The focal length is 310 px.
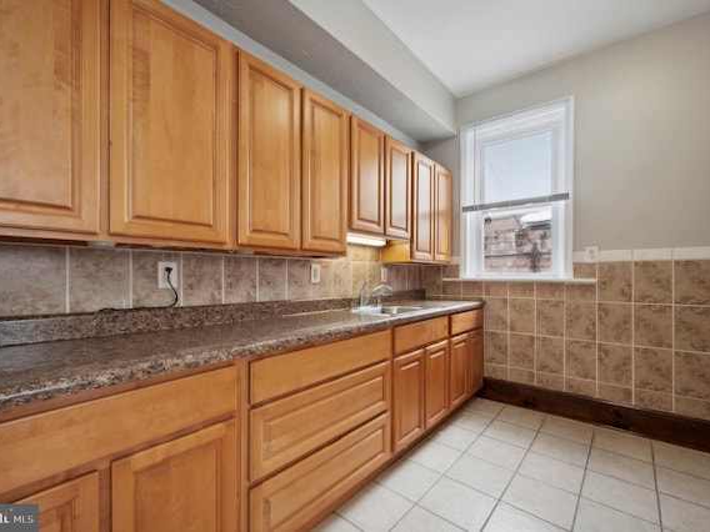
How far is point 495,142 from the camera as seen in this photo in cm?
287

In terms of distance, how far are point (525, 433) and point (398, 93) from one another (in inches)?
103

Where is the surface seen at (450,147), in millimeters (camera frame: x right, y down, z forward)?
(952, -1175, 3105)

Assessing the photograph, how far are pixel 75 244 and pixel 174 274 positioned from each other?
38 cm

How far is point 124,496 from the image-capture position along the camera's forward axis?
2.66 feet

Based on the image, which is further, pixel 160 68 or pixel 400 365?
pixel 400 365

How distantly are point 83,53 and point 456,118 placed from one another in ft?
9.43

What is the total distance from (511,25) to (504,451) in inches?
112

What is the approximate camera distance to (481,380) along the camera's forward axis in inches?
110

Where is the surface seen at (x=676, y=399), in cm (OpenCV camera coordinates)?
(213, 88, 208)

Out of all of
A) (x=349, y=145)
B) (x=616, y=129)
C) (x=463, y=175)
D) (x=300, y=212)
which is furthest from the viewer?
(x=463, y=175)

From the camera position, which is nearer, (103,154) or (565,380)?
(103,154)

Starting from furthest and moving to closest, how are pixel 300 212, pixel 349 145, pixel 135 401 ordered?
pixel 349 145, pixel 300 212, pixel 135 401

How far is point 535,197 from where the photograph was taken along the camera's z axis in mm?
2609

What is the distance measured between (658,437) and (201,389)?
2.89 meters

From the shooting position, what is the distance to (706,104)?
6.62ft

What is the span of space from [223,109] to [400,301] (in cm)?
208

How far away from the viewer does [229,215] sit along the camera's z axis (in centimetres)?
133

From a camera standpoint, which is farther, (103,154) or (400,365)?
(400,365)

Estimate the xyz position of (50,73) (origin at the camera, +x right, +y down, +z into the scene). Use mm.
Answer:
(-891, -565, 904)

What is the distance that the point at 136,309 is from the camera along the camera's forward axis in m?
1.31

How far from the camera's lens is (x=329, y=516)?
4.76 feet

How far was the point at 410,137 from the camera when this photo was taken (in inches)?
124
